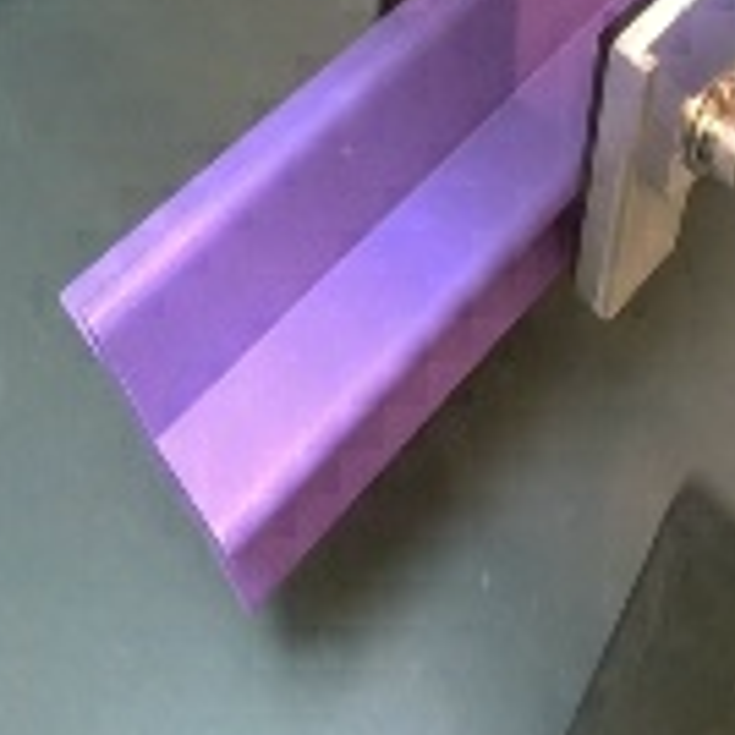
A string stretched from point (326, 359) to point (128, 660) would measure 5.4 cm.
Looking through the camera, point (595, 386) is about 15.5 cm away.
Going straight from point (595, 386) to point (639, 452) covers 1.3 cm.
Point (128, 501) appears at a camera distance of 15.8 cm.
Point (128, 660) lies at roughly 14.5 cm from the camera.
The camera's distance to point (639, 452) is greater than its distance to point (320, 178) by 2.2 cm.
The scene depth at point (326, 359) is 12.2 cm.
